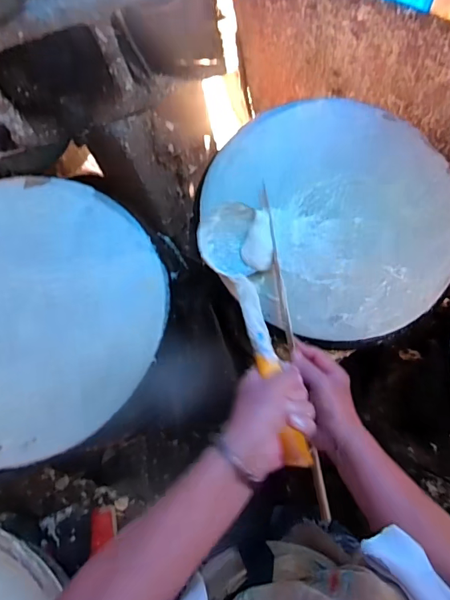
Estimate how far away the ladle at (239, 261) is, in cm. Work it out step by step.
Opposite edges: (238, 203), (286, 466)
Actual size ≈ 30.4 cm
Apparent size = √((286 − 238)² + (466 − 203)²) = 267 px
Focal length ≈ 430 px
Depth = focal length × actual size / apparent size = 430 × 30.4 / 267 = 49.0 cm
